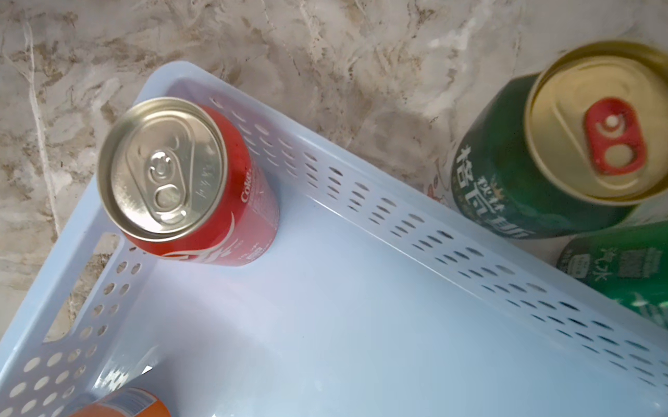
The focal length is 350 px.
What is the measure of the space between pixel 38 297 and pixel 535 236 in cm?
23.4

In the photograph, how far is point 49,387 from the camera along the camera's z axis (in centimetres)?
17.8

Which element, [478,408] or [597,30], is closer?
[478,408]

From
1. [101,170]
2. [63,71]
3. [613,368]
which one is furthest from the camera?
[63,71]

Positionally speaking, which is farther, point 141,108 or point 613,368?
point 613,368

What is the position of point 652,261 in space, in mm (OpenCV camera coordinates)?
(134, 23, 175)

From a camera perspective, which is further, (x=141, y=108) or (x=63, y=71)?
(x=63, y=71)

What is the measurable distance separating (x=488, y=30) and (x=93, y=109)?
0.29 meters

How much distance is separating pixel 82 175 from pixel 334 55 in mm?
209

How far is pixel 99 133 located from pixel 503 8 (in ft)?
0.99

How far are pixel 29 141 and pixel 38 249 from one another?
83mm

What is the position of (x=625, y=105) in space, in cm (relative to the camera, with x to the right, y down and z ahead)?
(9.6, -3.1, 14.1)

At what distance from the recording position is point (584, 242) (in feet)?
0.74

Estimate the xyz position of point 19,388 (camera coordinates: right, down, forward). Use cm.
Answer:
(-16.9, 9.0, 15.6)

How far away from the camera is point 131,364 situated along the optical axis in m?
0.22

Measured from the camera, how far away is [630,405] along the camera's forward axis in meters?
0.23

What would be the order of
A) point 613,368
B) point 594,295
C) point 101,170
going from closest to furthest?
point 101,170 < point 594,295 < point 613,368

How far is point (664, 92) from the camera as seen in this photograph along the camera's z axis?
0.14 m

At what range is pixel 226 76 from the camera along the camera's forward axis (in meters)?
0.26

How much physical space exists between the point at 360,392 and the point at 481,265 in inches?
4.17

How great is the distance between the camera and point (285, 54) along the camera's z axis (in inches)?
10.49

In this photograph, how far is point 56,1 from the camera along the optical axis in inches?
10.74

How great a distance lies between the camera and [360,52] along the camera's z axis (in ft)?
0.88
